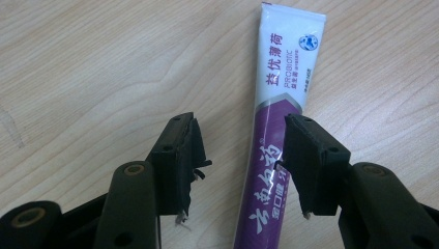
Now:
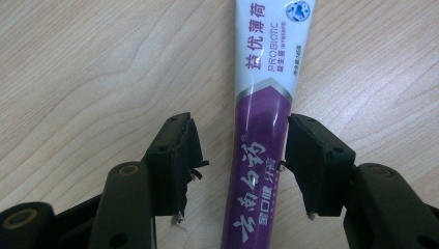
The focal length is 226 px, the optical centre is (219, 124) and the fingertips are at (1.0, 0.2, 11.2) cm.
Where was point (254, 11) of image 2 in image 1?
[273, 40]
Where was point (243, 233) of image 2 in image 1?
[258, 225]
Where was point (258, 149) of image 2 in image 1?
[274, 151]
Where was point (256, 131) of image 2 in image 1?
[272, 136]
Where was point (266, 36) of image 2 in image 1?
[283, 60]
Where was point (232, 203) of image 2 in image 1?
[248, 198]
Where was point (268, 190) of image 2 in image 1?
[281, 187]
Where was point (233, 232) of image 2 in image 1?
[248, 225]
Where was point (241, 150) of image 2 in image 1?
[259, 151]
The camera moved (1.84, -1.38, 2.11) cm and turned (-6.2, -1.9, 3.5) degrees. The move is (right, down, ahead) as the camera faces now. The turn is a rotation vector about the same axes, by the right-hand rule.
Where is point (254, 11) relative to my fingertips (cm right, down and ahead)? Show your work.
In image 1: (273, 40)
Lens distortion: small
Without the rotation = (273, 40) rotated by (6.2, 1.9, -3.5) degrees = (278, 6)
Disparity in x = 278 - 254 = 24 px
Pixels from centre = 278 - 219 = 59 px
Depth = (focal length * move right - pixels from centre * move ahead) / disparity = (226 * 1.84 - 59 * 2.11) / 24 = (415.84 - 124.49) / 24 = 291.35 / 24 = 12.1 cm
Right of the camera = (x - centre x) * depth / focal length = (254 - 219) * 12.1 / 226 = 1.9 cm
Down from the camera = (y - centre y) * depth / focal length = (11 - 124) * 12.1 / 226 = -6.0 cm
From the fingertips = (right, down, depth) - fingertips = (1.9, -6.0, 12.1) - (1.0, 0.2, 11.2) = (0.9, -6.2, 0.9) cm
Between the fingers? no
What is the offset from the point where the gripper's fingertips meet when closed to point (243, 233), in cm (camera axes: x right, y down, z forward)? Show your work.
In image 1: (258, 225)
Lens distortion: small
Without the rotation = (258, 225) rotated by (6.2, 1.9, -3.5) degrees = (269, 195)
Disparity in y = 195 - 233 = -38 px
Pixels from centre = 195 - 124 = 71 px
Depth = (focal length * move down - pixels from centre * move ahead) / disparity = (226 * (-1.38) - 71 * 2.11) / (-38) = (-311.88 - 149.81) / (-38) = -461.69 / (-38) = 12.1 cm
Right of the camera = (x - centre x) * depth / focal length = (243 - 219) * 12.1 / 226 = 1.3 cm
Down from the camera = (y - centre y) * depth / focal length = (233 - 124) * 12.1 / 226 = 5.8 cm
From the fingertips = (right, down, depth) - fingertips = (1.3, 5.8, 12.1) - (1.0, 0.2, 11.2) = (0.3, 5.6, 0.9) cm
Between the fingers? no
